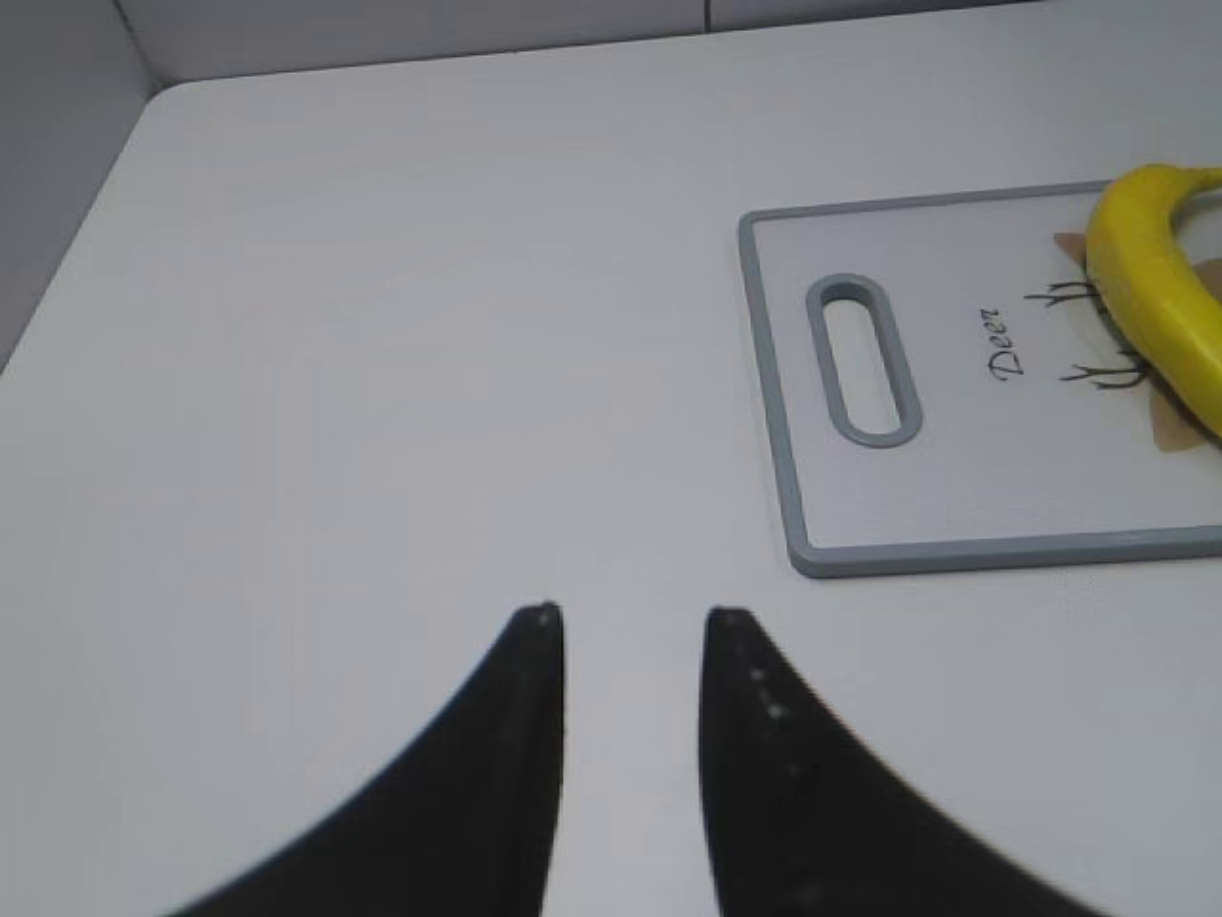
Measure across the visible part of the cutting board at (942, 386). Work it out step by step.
Real size ~ 17.0 cm
Endpoints: (764, 401), (1146, 369)
Size in pixels = sqrt((1146 - 764)**2 + (401 - 369)**2) = 383 px
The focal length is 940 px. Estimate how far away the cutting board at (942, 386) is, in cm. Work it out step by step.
Depth = focal length * real size / size in pixels = 940 * 17.0 / 383 = 41.7 cm
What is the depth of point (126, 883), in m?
0.322
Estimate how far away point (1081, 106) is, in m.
0.557
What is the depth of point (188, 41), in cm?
63.8
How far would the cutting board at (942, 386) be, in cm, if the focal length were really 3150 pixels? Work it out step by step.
Depth = focal length * real size / size in pixels = 3150 * 17.0 / 383 = 139.8 cm
